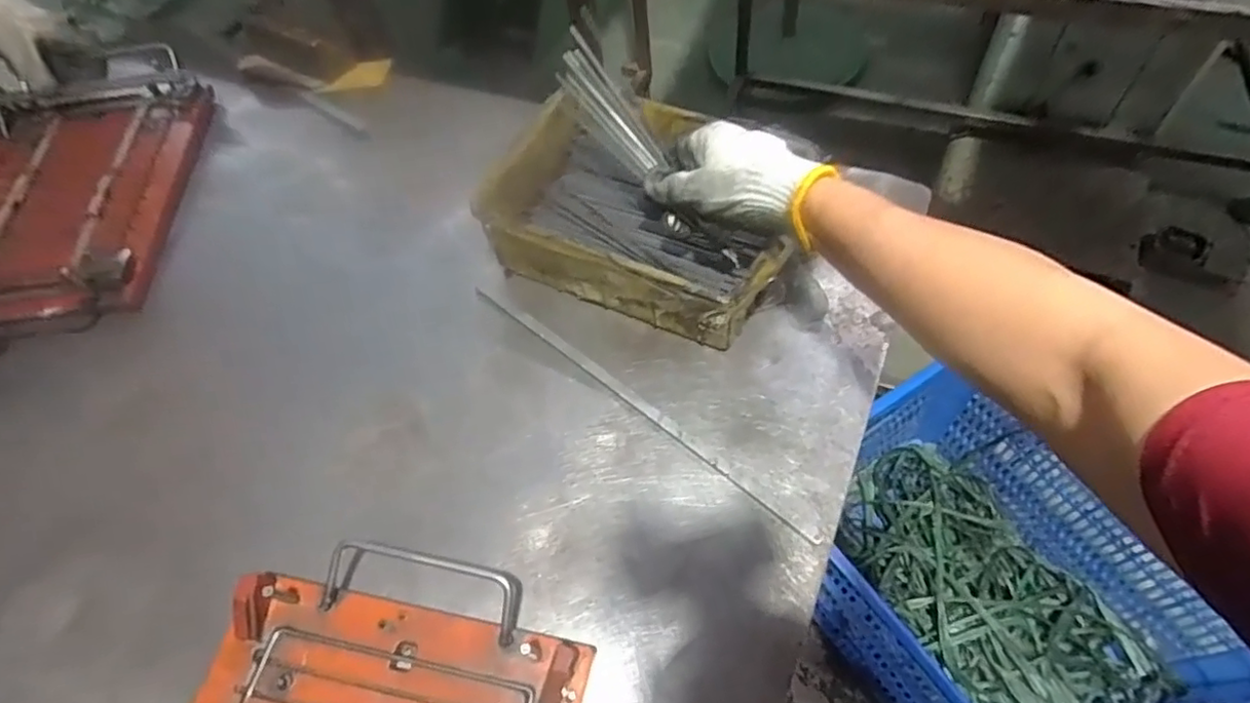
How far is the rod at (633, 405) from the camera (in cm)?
50.7
